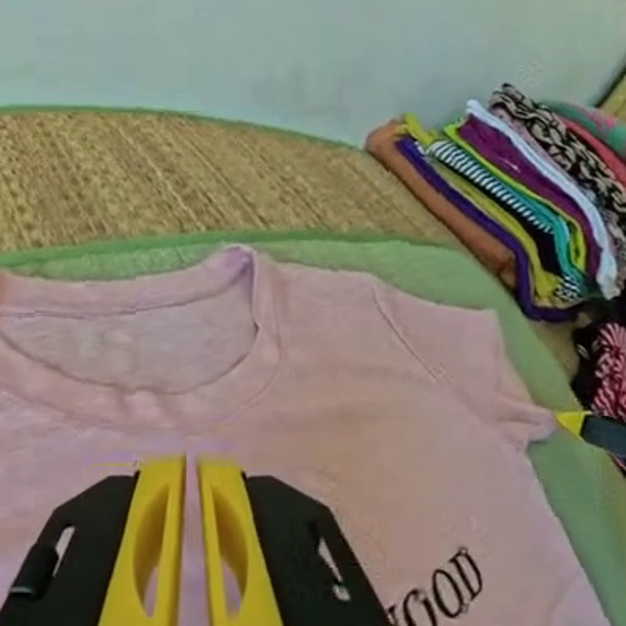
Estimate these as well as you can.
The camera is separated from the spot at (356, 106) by 899 mm.
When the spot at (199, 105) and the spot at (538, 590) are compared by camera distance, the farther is the spot at (199, 105).
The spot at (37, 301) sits 284 mm from the camera.
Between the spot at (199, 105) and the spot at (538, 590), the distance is 773 mm.
